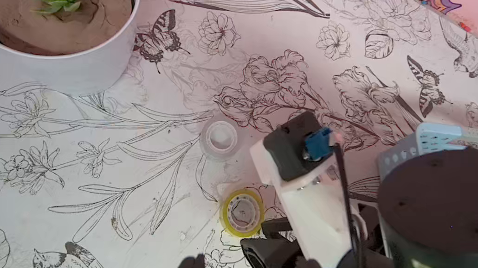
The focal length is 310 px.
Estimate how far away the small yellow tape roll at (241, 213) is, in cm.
34.4
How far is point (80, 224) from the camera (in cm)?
29.8
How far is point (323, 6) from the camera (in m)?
0.49
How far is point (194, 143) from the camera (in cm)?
35.6
